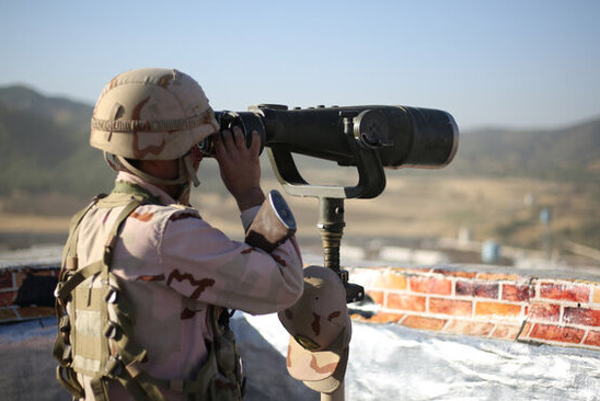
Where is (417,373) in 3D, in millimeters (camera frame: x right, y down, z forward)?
(550, 805, 2826)

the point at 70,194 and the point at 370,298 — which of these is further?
the point at 70,194

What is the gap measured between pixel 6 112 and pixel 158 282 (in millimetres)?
30198

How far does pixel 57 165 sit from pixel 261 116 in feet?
104

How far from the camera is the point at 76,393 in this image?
168 cm

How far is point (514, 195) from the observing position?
144 ft

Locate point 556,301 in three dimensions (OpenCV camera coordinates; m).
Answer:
(1.14, 0.45, 2.66)

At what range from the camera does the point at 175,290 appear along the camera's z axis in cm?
147

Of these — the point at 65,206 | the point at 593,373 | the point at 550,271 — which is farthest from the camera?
the point at 65,206

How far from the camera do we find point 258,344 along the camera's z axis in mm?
3251

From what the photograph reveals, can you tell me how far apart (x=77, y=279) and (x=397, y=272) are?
6.19 feet

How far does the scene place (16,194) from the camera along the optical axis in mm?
28508

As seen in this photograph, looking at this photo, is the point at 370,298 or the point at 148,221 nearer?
the point at 148,221

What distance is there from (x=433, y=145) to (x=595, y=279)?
3.65ft

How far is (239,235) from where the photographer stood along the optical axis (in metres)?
28.2

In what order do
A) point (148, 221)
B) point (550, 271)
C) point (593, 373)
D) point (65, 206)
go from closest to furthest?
point (148, 221), point (593, 373), point (550, 271), point (65, 206)

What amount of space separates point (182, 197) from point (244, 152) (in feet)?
0.72

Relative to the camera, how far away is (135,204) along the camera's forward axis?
4.95ft

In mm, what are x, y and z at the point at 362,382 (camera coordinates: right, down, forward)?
(307, 890, 2962)

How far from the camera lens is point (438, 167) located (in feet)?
7.49

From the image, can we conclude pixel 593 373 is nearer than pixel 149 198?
No

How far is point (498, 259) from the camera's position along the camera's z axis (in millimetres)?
20131

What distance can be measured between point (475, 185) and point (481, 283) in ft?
156
